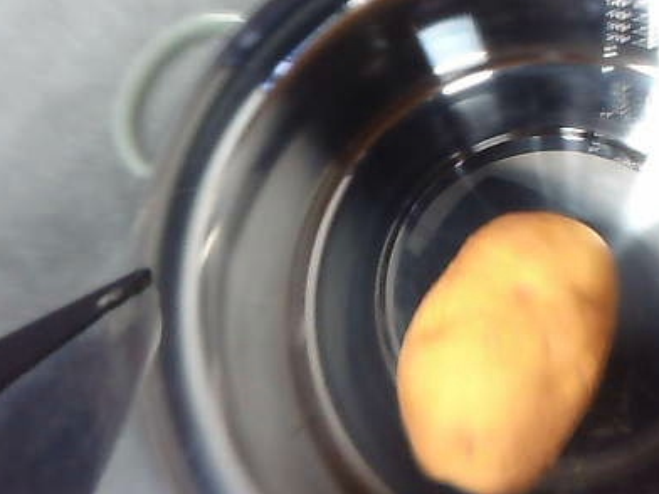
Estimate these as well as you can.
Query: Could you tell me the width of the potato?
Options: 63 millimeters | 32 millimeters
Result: 63 millimeters
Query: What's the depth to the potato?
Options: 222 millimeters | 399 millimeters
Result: 222 millimeters
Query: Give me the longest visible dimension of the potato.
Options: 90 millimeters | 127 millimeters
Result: 90 millimeters
